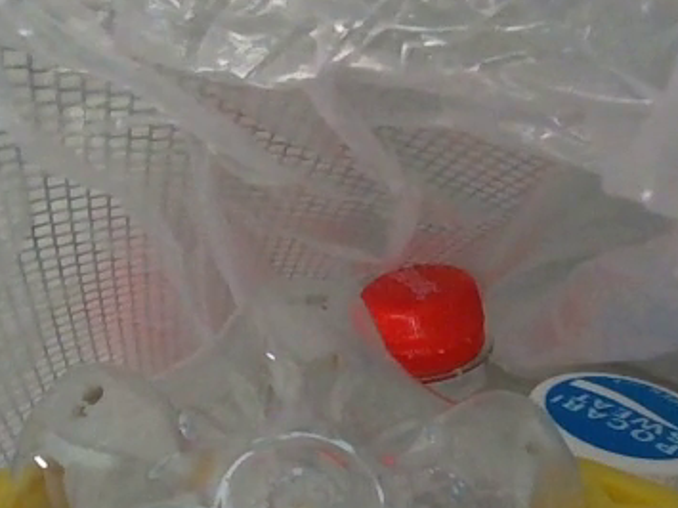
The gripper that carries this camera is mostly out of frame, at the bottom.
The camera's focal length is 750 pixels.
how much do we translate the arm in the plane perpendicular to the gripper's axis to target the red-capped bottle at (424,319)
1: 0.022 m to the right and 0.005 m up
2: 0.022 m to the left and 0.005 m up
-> 1
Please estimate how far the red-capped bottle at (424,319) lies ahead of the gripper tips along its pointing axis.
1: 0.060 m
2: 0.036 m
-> 2
